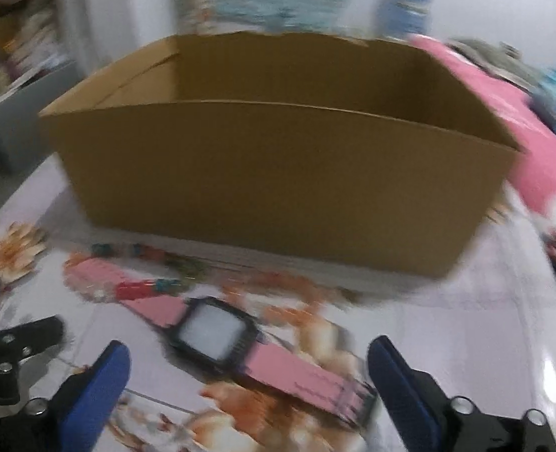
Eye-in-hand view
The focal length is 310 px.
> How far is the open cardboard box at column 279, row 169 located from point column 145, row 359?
Approximately 0.130 m.
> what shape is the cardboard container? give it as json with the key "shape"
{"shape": "rectangular"}
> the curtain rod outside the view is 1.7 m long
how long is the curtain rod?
the curtain rod is 1.7 m long.
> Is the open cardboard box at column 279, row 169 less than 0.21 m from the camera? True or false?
True.
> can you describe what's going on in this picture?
a watch with a pink strap is lying on a pale fabric with a brown floral pattern, next to a beaded bracelet or string. an open cardboard box sits behind it, and there's something bright pink in the blurry background. dark gripper parts poke in along the bottom of the view.
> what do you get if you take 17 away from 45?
45 minus 17 is 28.
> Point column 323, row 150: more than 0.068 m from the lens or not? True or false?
True.
